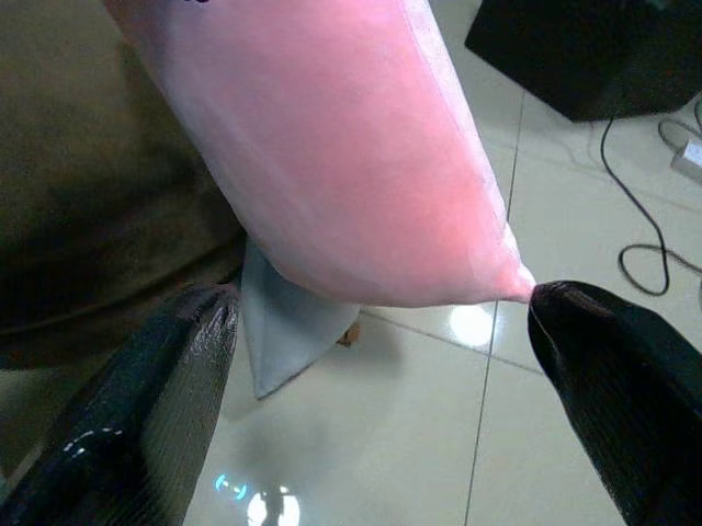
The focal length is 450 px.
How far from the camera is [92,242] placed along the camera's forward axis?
1.420 ft

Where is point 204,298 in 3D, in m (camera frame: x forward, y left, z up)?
(0.087, 0.028, -0.007)

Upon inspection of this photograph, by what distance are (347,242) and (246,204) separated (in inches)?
3.00

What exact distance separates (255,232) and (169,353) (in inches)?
10.43

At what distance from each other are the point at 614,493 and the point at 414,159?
19.8 cm

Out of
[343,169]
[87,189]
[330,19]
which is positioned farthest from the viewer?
[87,189]

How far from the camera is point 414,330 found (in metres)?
0.81

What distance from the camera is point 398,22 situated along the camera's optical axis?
0.22m

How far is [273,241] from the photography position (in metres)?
0.31

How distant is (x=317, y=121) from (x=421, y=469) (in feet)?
2.08

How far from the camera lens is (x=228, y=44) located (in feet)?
0.72

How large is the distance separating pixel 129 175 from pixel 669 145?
126.4 cm

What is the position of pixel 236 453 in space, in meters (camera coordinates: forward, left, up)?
(0.682, 0.173, -0.293)

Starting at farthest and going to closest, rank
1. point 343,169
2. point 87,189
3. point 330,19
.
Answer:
point 87,189
point 343,169
point 330,19

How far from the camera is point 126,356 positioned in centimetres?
6.7

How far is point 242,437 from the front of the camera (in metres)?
0.69

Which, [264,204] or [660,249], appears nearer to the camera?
[264,204]

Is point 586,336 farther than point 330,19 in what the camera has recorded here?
No

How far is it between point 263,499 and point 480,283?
1.785 ft

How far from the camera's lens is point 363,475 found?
69.2 centimetres

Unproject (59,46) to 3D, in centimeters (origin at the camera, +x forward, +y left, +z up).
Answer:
(47.1, 30.7, 22.9)

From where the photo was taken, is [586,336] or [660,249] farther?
[660,249]

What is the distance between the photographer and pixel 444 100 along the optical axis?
0.24 m
